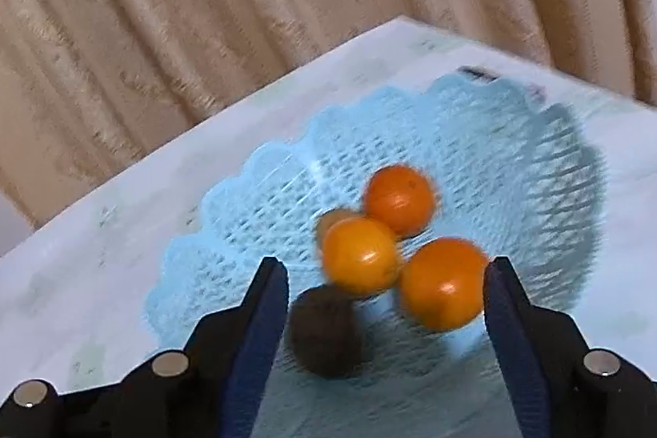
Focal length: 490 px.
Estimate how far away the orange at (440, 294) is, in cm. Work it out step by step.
Real span ≈ 3.7 cm
Endpoints: (437, 331), (447, 238)
Apparent span = √((447 − 437)² + (331 − 238)²) = 94 px
Distance from the camera = focal length × real span ÷ apparent span = 490 × 3.7 ÷ 94 = 19.3 cm
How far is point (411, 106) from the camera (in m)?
0.284
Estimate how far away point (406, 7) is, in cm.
80.2
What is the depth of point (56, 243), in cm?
45.0
